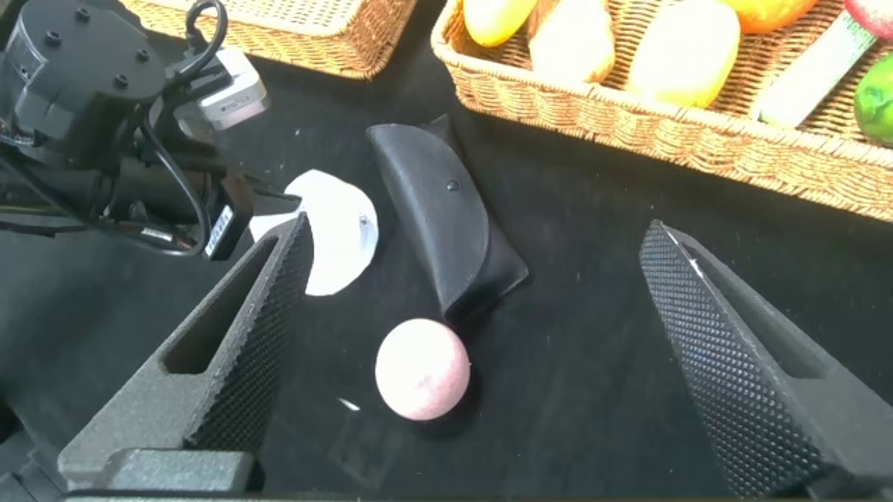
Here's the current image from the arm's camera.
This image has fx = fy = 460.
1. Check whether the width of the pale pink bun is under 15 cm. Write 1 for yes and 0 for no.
1
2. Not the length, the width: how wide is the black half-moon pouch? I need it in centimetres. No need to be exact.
That'd be about 6 cm.
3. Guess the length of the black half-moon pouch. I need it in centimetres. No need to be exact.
It measures roughly 17 cm.
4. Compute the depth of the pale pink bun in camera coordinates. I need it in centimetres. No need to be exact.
I'd say 30 cm.
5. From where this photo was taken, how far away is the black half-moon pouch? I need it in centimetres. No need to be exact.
That's 34 cm.
